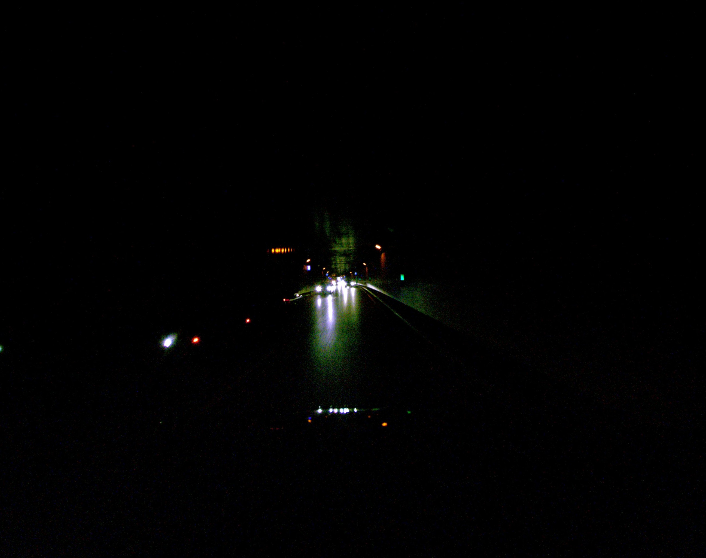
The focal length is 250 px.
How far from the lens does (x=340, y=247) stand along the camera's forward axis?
22720 mm

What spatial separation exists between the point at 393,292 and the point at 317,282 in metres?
27.4

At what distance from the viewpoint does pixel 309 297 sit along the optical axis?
84.8 ft

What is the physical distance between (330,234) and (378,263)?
39.1ft

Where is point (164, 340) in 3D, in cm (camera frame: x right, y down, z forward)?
(-272, 84, 355)

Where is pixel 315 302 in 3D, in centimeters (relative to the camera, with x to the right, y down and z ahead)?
(-298, 160, 1904)

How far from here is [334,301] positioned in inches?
767

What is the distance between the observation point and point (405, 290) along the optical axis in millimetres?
12865

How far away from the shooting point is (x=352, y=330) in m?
7.99

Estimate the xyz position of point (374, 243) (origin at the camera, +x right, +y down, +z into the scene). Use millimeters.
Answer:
(1702, -3219, 21073)

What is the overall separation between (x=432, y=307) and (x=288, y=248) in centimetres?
540

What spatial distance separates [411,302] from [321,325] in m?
4.51

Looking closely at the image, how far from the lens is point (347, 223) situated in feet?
42.4

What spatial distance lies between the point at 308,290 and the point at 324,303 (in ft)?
53.3

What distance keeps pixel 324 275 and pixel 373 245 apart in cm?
3540

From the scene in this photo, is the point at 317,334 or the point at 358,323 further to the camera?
the point at 358,323

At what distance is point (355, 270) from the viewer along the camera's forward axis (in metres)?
77.3

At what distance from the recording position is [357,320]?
10.2m

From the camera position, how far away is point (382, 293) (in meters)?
23.5
